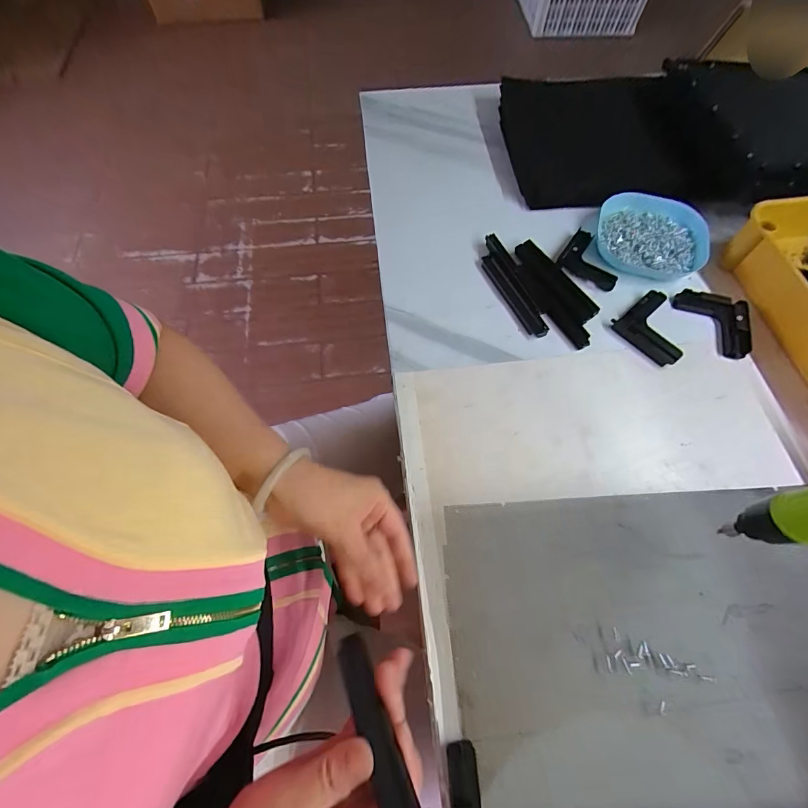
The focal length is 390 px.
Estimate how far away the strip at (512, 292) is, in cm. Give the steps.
Opposite edges: (485, 255), (542, 337)
Actual size ≈ 11.7 cm
Apparent size = √((542 − 485)² + (337 − 255)²) = 100 px
Distance from the camera = focal length × actual size / apparent size = 390 × 11.7 / 100 = 45.6 cm
